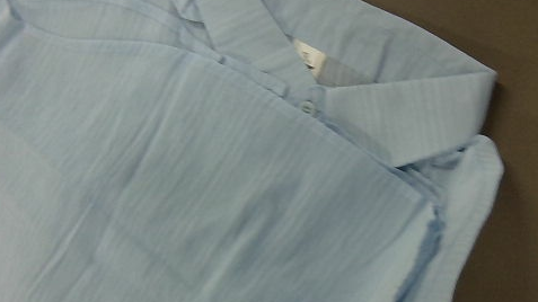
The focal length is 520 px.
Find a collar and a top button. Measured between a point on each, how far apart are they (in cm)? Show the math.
Collar: pixel (415, 103), depth: about 32.7 cm
Top button: pixel (308, 106), depth: about 34.6 cm
Gap in the image plane: about 6.7 cm
Depth gap = 34.6 - 32.7 = 1.9 cm
Straight-line distance = sqrt(gap in the image plane^2 + depth gap^2) = sqrt(6.7^2 + 1.9^2) = 7.0 cm
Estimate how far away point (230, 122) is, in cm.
36.3
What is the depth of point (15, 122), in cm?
41.7
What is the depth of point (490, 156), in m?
0.310
